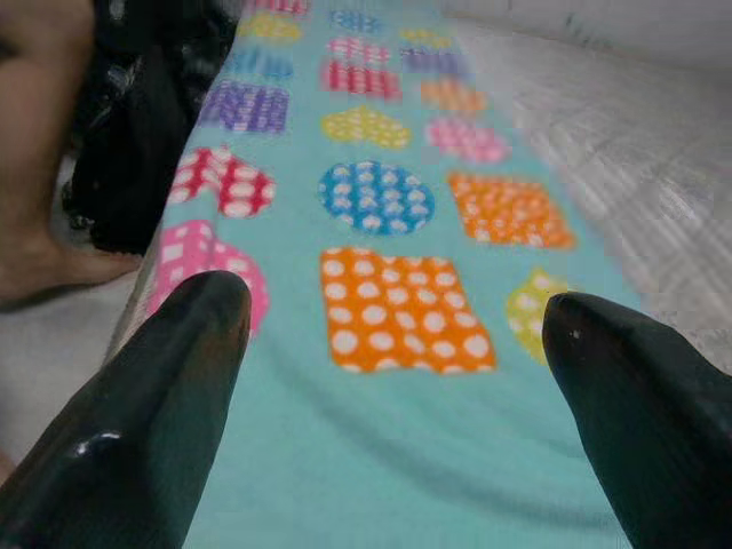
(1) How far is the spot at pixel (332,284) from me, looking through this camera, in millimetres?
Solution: 394 millimetres
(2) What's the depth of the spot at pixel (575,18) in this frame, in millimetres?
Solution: 1284 millimetres
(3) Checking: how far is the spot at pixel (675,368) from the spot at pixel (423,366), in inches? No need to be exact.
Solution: 11 inches
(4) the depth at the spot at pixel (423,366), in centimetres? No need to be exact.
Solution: 35 centimetres
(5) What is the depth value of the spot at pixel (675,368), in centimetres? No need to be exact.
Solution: 7 centimetres
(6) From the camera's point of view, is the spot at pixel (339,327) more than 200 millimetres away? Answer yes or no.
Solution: Yes
